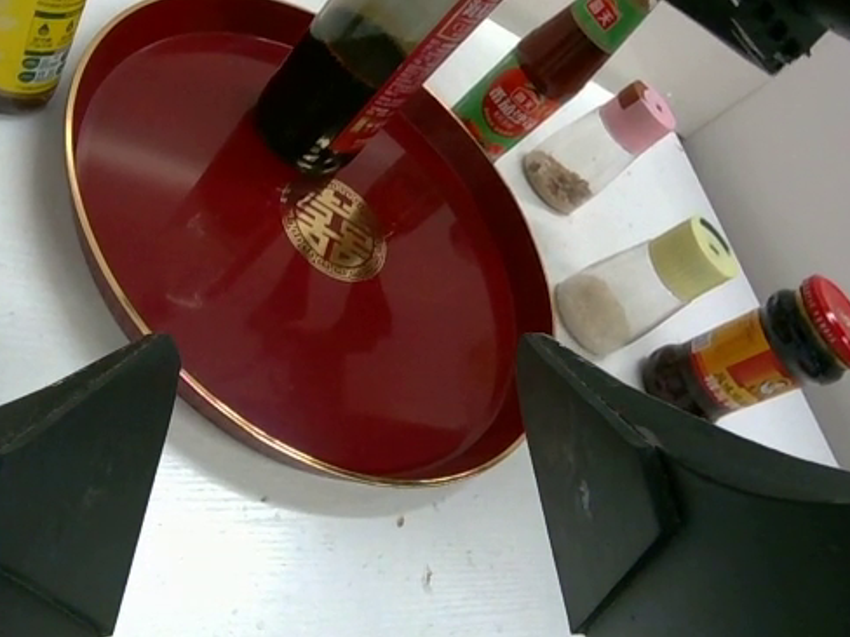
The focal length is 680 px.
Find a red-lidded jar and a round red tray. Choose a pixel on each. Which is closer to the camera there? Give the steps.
Red-lidded jar: at (809, 335), depth ≈ 42.1 cm
Round red tray: at (345, 315), depth ≈ 35.2 cm
Comparison: 35.2 < 42.1
Closer: round red tray
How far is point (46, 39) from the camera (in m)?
0.266
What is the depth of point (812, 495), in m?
0.058
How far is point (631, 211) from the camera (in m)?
0.654
